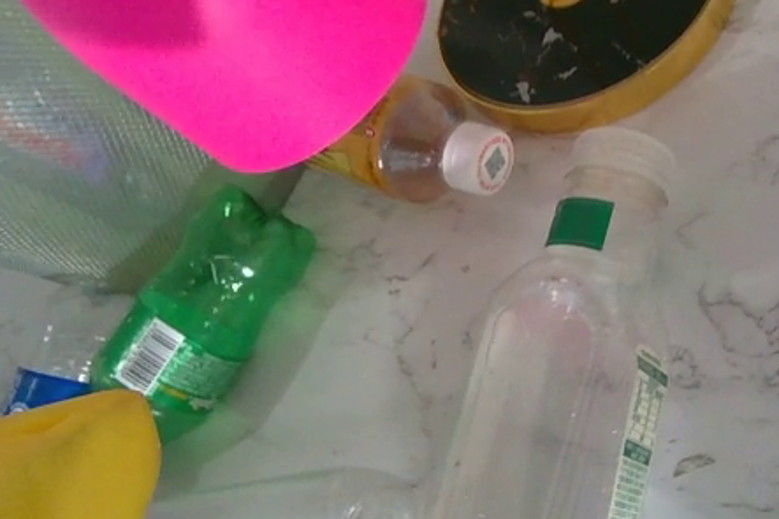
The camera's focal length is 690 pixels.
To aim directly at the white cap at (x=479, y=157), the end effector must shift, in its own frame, down.
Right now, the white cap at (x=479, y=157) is 202 millimeters from the gripper tips.
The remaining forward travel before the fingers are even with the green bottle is 178 millimeters.
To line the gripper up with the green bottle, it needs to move 143 millimeters left.
